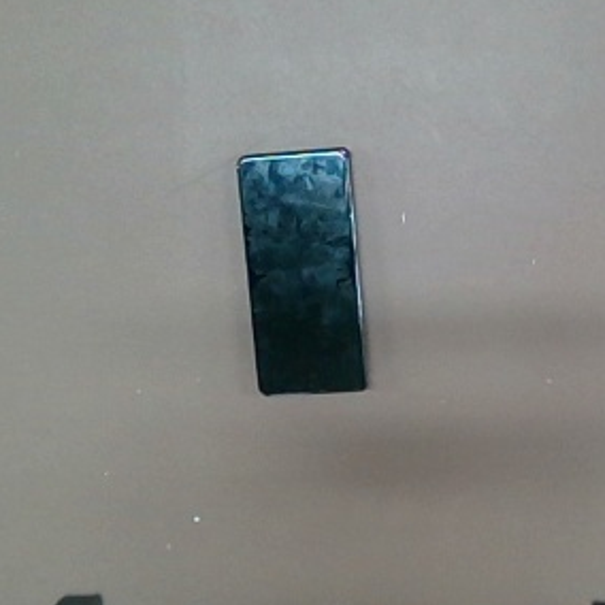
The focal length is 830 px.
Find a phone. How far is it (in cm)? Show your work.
Pixel: (292, 194)
Opposite edges: (293, 151), (312, 393)
Span in the image = √((312 − 293)² + (393 − 151)²) = 243 px
Physical span ≈ 15.7 cm
Depth = focal length × physical span / span in the image = 830 × 15.7 / 243 = 53.6 cm
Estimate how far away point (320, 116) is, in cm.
52.1
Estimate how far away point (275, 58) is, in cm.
51.4
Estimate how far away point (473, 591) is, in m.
0.572
